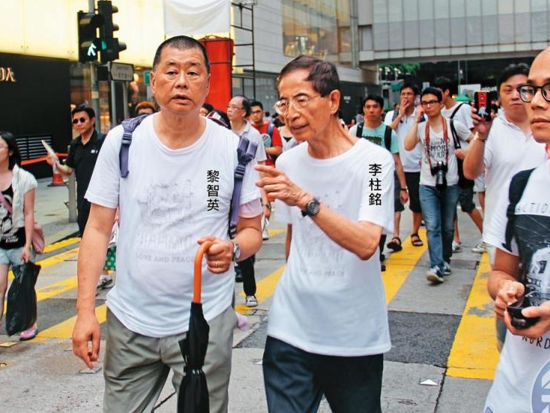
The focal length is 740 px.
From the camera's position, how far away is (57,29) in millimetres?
20150

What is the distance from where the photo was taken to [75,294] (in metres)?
7.85

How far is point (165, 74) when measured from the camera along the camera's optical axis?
2.89 m

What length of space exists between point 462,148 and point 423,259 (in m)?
1.61

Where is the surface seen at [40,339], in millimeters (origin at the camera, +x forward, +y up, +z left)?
(6280, -1114, 1964)

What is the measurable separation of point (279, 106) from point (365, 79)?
154ft

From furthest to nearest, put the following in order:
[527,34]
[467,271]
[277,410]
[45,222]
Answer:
1. [527,34]
2. [45,222]
3. [467,271]
4. [277,410]

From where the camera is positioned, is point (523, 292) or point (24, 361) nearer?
point (523, 292)

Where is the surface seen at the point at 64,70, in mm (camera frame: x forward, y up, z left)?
(20560, 3741, 5770)

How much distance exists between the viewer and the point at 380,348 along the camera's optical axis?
2.85m

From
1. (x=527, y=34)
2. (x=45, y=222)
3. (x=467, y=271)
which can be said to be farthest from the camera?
(x=527, y=34)

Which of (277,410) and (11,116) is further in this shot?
(11,116)

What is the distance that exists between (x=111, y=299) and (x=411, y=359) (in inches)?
115

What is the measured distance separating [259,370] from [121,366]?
2453 millimetres

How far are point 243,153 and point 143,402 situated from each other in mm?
1045

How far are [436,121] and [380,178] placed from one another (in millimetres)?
5308

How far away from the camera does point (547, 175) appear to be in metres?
2.20

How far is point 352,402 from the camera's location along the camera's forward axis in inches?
111

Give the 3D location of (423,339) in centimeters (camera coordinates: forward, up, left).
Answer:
(580, -104, -117)

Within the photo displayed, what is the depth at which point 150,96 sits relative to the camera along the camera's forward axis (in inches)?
914

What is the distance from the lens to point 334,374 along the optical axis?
9.31ft

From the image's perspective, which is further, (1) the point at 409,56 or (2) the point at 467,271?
(1) the point at 409,56

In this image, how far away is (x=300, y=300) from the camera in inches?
114
